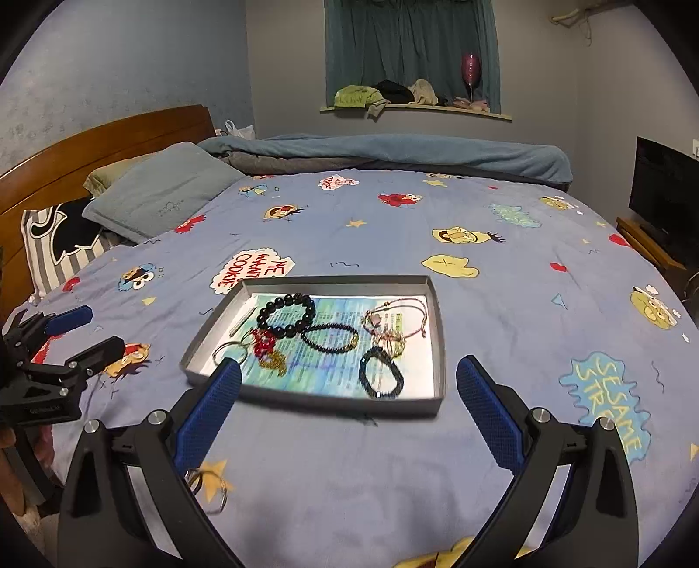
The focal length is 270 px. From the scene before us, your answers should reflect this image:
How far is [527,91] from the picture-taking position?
1381 mm

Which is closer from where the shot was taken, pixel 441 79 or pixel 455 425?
pixel 455 425

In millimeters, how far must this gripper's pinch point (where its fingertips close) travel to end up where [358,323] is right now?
218

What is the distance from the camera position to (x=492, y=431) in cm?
7.1

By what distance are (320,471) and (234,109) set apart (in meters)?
2.423

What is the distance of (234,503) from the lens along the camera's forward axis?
164mm

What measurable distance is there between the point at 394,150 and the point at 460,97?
184.5 cm

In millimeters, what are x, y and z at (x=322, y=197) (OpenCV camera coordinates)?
(-73, -277, 810)

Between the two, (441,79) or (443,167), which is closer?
(443,167)

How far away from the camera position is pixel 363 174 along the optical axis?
103.8 cm

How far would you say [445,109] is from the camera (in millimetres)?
1730

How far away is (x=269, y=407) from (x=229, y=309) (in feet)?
0.608

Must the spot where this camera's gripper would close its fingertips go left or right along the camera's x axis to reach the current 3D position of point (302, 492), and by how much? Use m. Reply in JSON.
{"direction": "left", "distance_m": 0.038}

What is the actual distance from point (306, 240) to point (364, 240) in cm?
12.6

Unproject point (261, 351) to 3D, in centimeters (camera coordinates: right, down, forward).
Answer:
(-10.7, 8.3, 32.5)

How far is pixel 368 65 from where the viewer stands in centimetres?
201.2

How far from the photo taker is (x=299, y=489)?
0.177 m

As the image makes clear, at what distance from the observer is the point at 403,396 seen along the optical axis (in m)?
0.250

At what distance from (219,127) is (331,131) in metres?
0.948

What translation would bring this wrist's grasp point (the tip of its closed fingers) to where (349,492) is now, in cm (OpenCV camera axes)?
(0.2, 13.0, 4.2)

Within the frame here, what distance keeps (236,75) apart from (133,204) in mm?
1797

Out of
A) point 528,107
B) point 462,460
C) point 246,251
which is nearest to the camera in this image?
point 462,460

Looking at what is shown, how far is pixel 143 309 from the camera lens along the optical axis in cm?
40.5

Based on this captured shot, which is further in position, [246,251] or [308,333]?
[246,251]

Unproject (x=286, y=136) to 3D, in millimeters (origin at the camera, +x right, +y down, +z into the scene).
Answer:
(-354, -887, 1391)

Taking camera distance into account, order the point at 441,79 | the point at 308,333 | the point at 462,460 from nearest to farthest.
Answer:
the point at 462,460 → the point at 308,333 → the point at 441,79

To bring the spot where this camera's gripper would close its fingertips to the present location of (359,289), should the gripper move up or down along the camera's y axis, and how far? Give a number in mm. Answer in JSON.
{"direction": "up", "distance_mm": 33}
